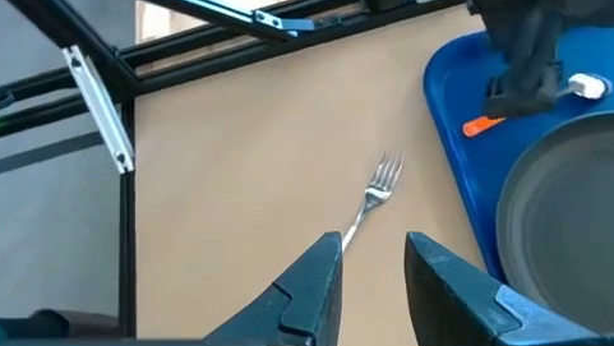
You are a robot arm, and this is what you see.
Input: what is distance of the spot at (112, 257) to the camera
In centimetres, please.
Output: Depth: 49.7 centimetres.
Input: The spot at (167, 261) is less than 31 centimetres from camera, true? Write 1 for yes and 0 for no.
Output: 0
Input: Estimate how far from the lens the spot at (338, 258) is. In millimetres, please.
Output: The camera is 88 millimetres from the spot at (338, 258).
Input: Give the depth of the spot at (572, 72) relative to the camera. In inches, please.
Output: Maybe 17.5 inches.
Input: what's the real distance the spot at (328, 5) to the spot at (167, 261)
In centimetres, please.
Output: It comes to 38.5 centimetres.
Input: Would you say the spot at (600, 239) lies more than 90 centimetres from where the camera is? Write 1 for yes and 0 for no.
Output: 0
